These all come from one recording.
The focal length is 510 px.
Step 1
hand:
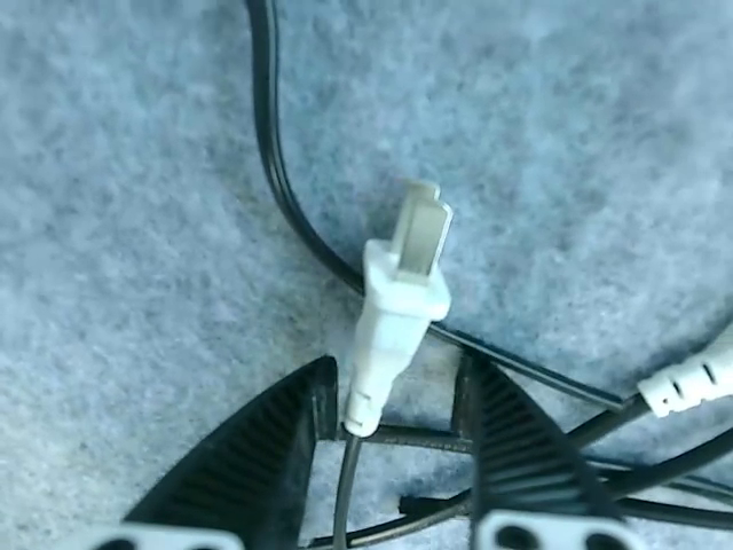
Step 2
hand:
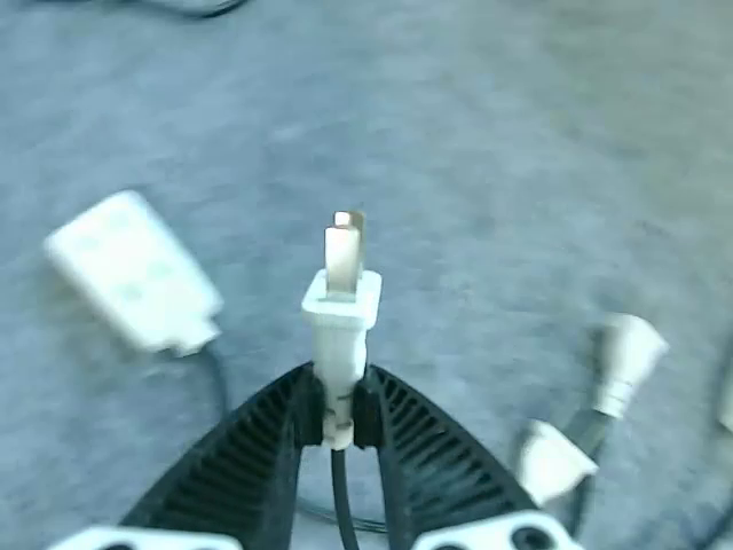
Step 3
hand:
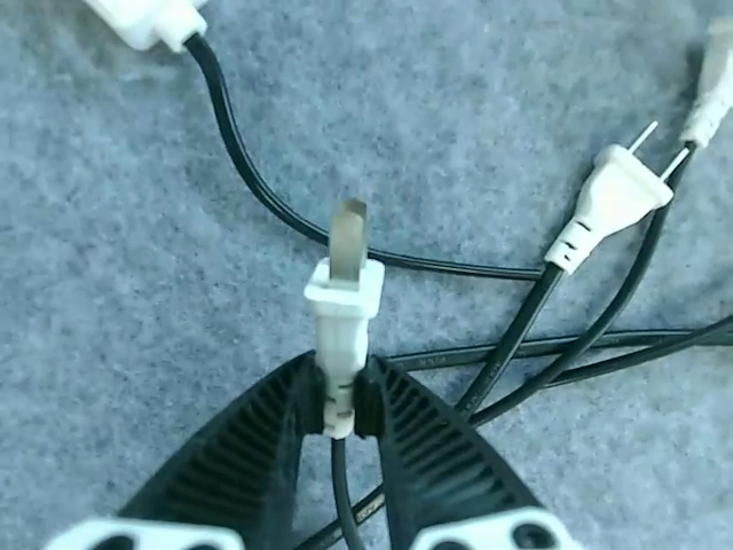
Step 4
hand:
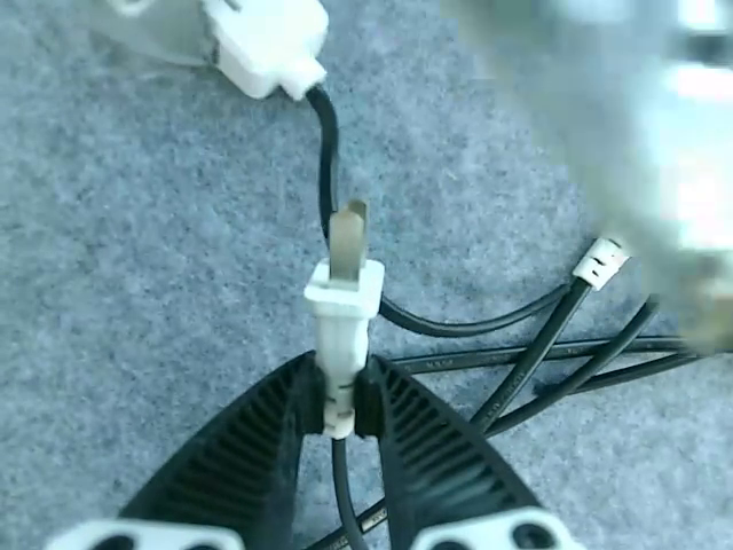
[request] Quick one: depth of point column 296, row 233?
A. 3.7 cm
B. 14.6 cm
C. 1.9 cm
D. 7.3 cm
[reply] B
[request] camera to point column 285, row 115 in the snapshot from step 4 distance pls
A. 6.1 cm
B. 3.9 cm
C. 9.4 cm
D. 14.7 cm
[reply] D
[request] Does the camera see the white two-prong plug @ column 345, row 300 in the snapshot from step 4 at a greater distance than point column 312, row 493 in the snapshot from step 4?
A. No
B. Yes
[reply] A
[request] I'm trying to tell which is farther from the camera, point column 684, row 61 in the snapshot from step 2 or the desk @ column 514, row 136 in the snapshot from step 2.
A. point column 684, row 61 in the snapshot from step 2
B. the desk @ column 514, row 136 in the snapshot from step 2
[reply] A
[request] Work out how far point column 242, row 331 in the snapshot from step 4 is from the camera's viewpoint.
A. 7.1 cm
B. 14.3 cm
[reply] B
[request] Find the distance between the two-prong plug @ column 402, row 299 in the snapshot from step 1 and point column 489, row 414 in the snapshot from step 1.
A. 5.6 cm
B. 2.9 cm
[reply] B
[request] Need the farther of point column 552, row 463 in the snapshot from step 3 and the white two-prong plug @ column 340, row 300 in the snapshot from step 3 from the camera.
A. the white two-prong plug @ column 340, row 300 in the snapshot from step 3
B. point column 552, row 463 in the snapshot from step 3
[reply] B
